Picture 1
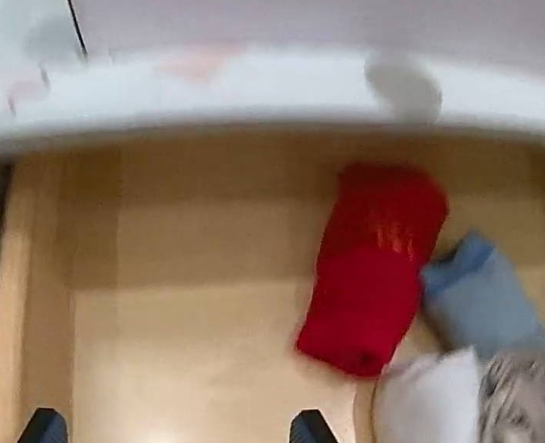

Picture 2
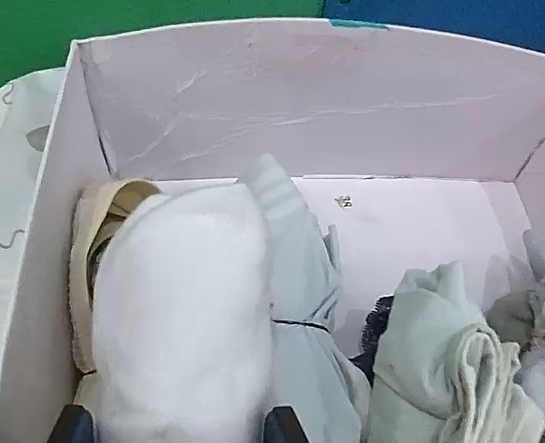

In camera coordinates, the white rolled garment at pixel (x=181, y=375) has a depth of 4.4 inches.
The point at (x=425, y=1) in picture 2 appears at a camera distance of 15.0 inches.
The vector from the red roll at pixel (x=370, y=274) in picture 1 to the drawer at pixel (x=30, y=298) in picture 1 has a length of 6.5 inches.
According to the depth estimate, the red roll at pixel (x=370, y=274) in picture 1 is 9.3 inches from the camera.
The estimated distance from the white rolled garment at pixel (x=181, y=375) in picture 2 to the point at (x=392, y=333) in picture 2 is 3.9 inches.
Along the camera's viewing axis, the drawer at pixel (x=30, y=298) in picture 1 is 7.5 inches out.
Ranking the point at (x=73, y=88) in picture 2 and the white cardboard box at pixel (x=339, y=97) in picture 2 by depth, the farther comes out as the white cardboard box at pixel (x=339, y=97) in picture 2.
